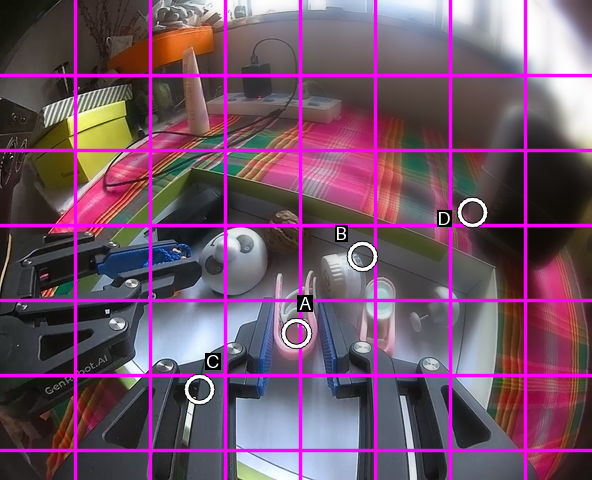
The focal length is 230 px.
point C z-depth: 6 centimetres.
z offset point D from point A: 5 centimetres.
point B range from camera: 15 centimetres.
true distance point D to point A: 18 centimetres.
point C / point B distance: 13 centimetres.
